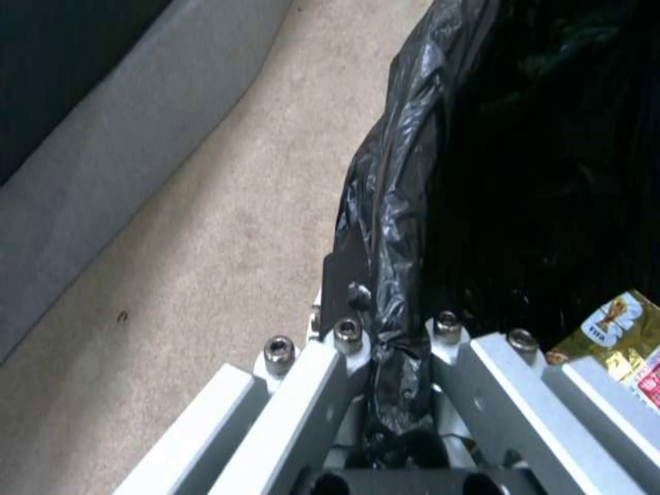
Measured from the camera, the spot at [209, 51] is 24.4 in away.
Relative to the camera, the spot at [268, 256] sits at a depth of 19.9 in.
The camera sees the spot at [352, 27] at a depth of 29.8 in.
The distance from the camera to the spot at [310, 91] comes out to 26.8 in.
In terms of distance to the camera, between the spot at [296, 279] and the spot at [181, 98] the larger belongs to the spot at [181, 98].
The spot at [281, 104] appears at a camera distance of 26.8 in.
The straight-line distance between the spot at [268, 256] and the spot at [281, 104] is 11.3 in.
